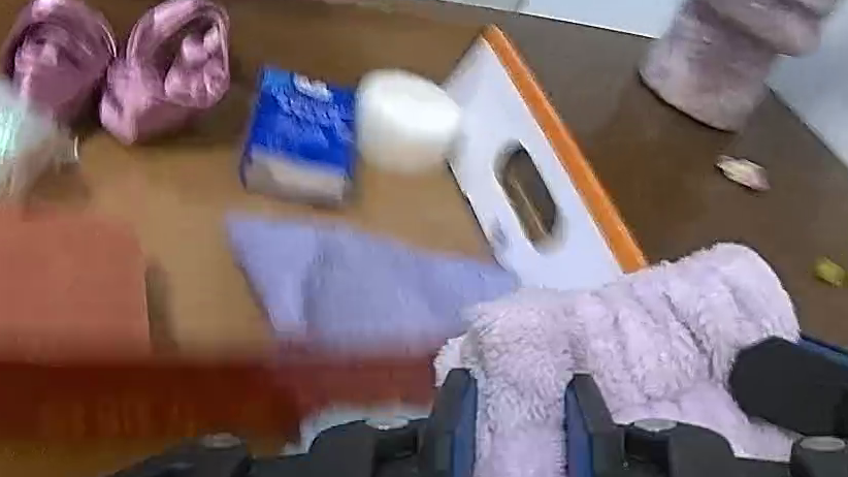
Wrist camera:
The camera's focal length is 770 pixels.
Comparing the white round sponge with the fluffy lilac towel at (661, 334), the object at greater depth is the white round sponge.
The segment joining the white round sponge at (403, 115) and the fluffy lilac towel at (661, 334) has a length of 10.6 inches.
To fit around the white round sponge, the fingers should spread 2.3 inches.
